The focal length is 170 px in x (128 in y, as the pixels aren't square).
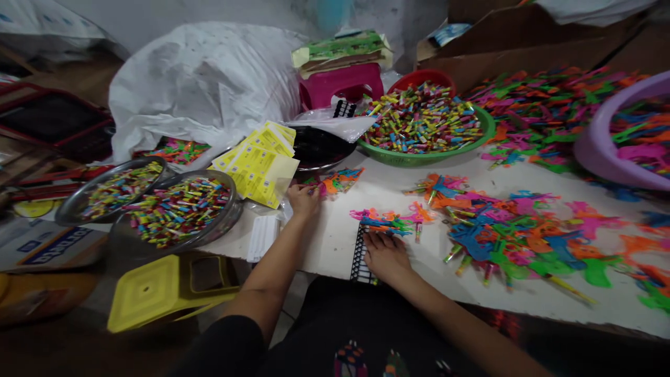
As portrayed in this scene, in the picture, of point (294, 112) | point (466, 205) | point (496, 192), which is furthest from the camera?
point (294, 112)

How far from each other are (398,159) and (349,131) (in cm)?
16.0

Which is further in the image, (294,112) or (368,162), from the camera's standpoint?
(294,112)

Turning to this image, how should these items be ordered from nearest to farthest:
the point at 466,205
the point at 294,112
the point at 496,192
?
the point at 466,205 → the point at 496,192 → the point at 294,112

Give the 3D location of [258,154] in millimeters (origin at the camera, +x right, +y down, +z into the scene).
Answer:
(-226, -147, 539)

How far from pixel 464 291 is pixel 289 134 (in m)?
0.642

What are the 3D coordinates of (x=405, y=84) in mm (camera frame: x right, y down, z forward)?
(275, -488, 586)

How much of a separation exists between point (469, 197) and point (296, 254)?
454mm

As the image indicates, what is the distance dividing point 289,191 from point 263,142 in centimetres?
25.9

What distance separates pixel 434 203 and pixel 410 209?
0.216 ft

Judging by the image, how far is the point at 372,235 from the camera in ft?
1.309

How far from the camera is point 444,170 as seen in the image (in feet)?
1.670

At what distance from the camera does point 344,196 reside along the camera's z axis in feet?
1.637

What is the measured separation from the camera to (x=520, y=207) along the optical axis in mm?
385

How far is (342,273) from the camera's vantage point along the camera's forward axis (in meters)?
0.372

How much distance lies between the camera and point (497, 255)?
31.9 centimetres

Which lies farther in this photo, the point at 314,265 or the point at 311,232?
the point at 311,232

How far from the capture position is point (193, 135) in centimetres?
69.9

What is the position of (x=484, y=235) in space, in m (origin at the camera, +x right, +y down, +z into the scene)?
(0.317, 0.125, 0.336)

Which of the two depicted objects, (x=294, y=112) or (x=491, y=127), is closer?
(x=491, y=127)

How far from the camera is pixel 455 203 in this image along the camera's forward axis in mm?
401

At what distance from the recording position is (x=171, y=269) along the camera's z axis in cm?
70.9

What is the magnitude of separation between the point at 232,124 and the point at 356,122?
493 millimetres
